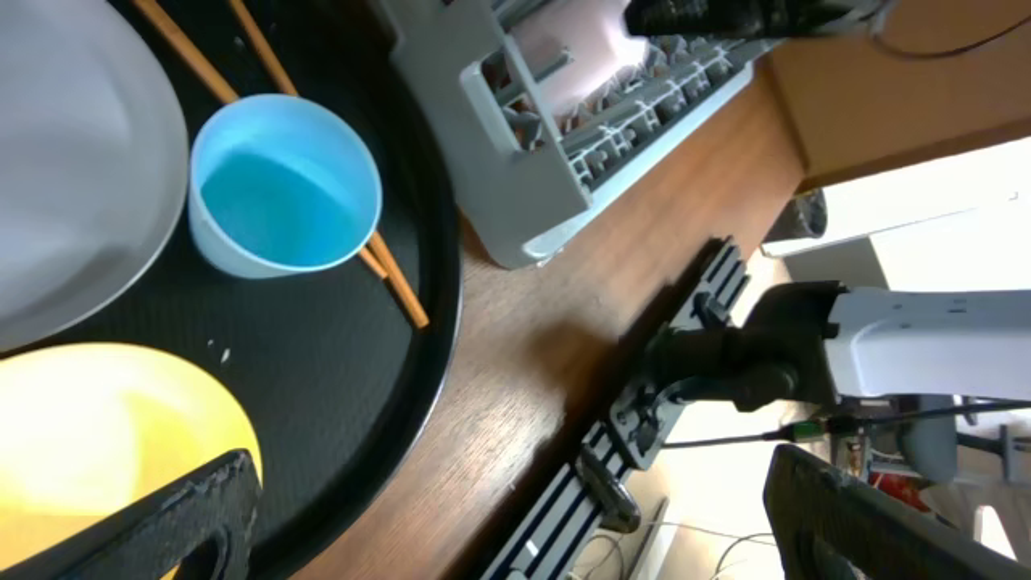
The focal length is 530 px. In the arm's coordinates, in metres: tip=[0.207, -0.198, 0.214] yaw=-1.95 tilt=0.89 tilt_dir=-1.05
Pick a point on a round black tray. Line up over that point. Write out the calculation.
Round black tray: pixel (306, 340)
Going straight down, the gripper lands at: (246, 423)
Error right in the picture ≈ 0.027 m
Error up in the picture ≈ 0.045 m
Picture right, in the arm's axes = (cos(yaw), sin(yaw)) = (cos(-1.95), sin(-1.95)) = (-0.370, -0.929)
Picture up, in the arm's axes = (-sin(yaw), cos(yaw)) = (0.929, -0.370)
Move = error right × picture right + error up × picture up = 0.027 × (-0.370, -0.929) + 0.045 × (0.929, -0.370) = (0.032, -0.042) m
Goal = tip + move = (0.207, -0.198) + (0.032, -0.042) = (0.239, -0.240) m
Distance to move = √(0.032² + (-0.042)²) = 0.053 m
Already lined up (within 0.02 m)? 0.053 ≥ 0.02, so no
